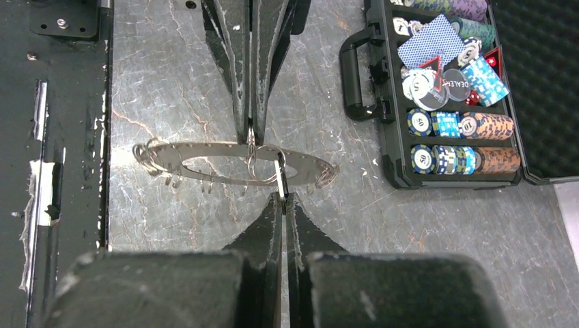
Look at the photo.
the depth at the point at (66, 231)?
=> 0.318 metres
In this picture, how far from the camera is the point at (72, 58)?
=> 0.357 metres
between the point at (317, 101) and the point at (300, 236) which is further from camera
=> the point at (317, 101)
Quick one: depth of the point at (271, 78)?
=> 0.170 metres
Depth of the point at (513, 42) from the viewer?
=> 0.482 metres
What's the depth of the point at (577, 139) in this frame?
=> 0.420 metres
